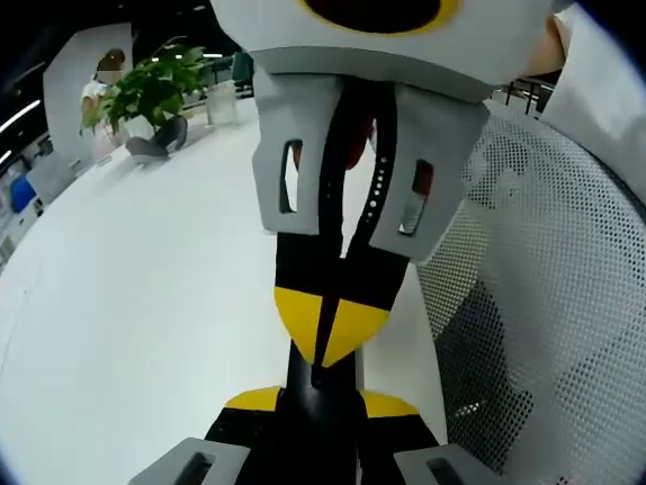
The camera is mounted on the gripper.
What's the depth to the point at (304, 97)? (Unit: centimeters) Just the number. 7.5
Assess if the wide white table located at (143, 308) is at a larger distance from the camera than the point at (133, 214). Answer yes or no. No
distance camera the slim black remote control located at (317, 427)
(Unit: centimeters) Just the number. 8.9
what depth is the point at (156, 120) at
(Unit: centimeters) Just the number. 43.6
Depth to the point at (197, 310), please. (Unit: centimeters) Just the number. 16.2
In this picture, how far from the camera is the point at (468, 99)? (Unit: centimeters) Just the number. 5.9
